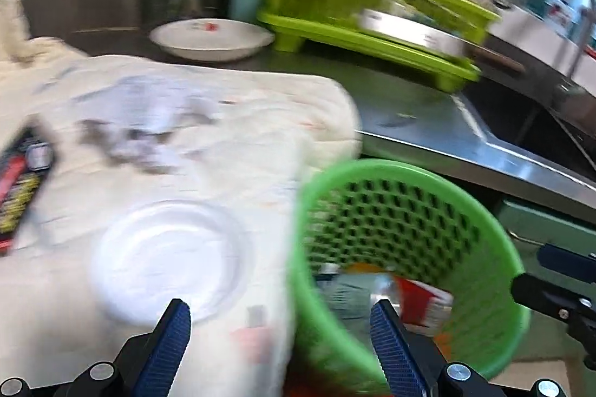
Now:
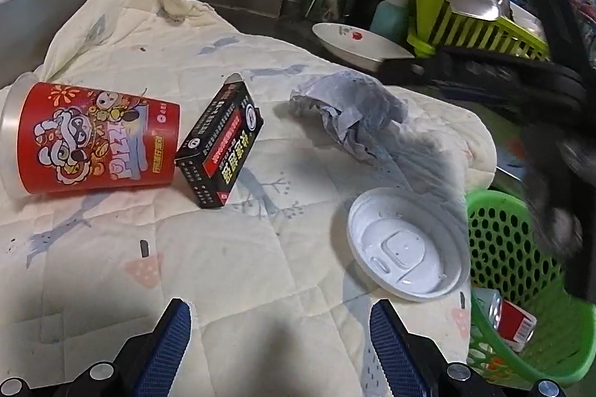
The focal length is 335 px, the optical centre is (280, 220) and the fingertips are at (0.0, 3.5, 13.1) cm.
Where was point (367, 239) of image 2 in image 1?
[130, 262]
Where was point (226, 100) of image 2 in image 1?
[10, 149]
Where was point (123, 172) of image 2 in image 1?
out of view
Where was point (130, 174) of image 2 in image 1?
out of view
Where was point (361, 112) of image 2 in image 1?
[140, 119]
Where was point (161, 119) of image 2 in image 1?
out of view
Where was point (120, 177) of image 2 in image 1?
out of view
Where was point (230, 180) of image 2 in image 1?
[8, 227]
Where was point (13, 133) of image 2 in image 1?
out of view
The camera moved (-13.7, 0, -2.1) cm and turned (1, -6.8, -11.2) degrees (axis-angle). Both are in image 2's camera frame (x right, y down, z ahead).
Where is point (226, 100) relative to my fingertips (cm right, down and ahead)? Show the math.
Same point in image 1: (10, 149)
Lens distortion: too large to triangulate
Depth by eye ~ 23.9 cm
Right of the camera ~ -4.1 cm
Down from the camera ~ -9.0 cm
Offset = (right, down, depth) - fingertips = (-4.1, -9.0, 23.9) - (0.0, 3.5, 13.1) = (-4.1, -12.5, 10.8) cm
Between the fingers? no
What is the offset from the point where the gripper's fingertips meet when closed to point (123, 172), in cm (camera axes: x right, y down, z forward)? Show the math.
Same point in image 1: out of view, so can't triangulate
Depth by eye ~ 19.1 cm
Right of the camera ~ -9.8 cm
Down from the camera ~ -2.9 cm
Offset = (right, down, depth) - fingertips = (-9.8, -2.9, 19.1) - (0.0, 3.5, 13.1) = (-9.8, -6.4, 6.0) cm
Between the fingers? no
